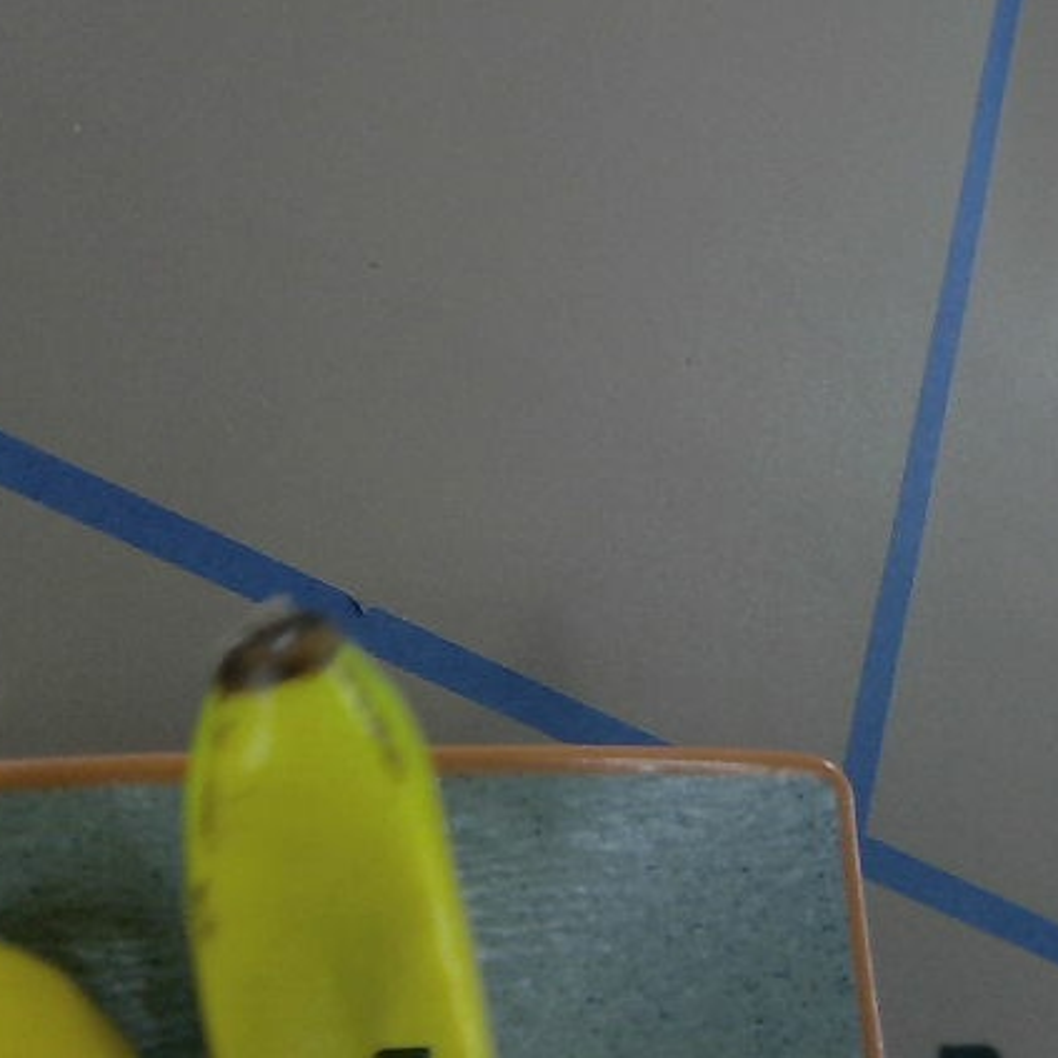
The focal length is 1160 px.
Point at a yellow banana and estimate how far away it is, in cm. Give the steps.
Position in the image: (328, 926)
Endpoints: (185, 875), (442, 824)
Size in the image = √((442 − 185)² + (875 − 824)²) = 262 px
Actual size ≈ 3.7 cm
Distance = focal length × actual size / size in the image = 1160 × 3.7 / 262 = 16.4 cm
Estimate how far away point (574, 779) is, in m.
0.198
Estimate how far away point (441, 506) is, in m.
0.267
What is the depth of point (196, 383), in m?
0.251
